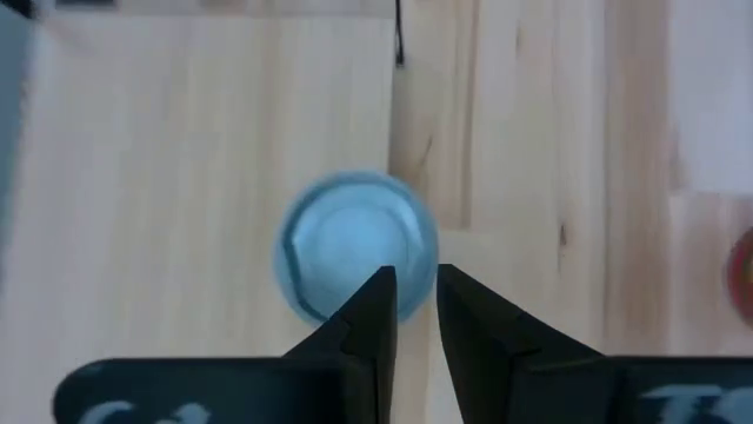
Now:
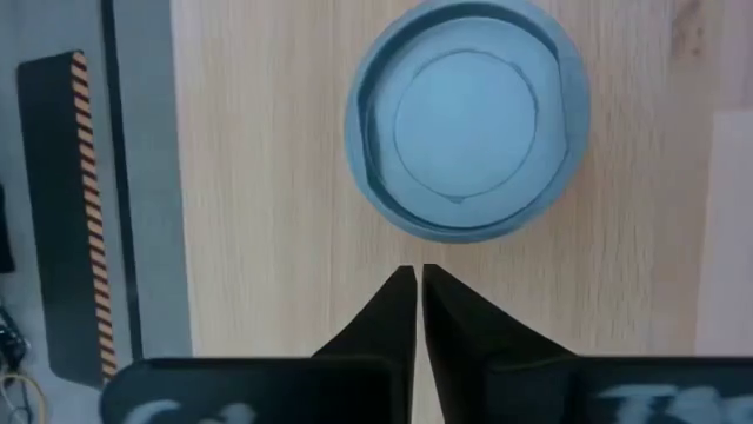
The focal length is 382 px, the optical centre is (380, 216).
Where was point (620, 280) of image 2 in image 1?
hidden
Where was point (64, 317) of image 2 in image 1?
out of view
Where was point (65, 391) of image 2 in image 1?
out of view
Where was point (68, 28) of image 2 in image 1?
out of view
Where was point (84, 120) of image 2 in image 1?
out of view
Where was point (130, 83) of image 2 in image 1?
out of view
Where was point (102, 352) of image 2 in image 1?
out of view
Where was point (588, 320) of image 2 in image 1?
hidden
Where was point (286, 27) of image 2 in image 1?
[137, 130]
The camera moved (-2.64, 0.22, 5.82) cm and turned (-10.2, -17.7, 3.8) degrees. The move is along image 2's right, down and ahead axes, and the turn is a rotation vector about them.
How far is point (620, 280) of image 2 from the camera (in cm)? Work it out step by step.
Match in image 1: hidden, so can't triangulate
Depth: about 15.5 cm
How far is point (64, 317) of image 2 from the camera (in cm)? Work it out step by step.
Match in image 1: out of view, so can't triangulate
Depth: about 169.2 cm
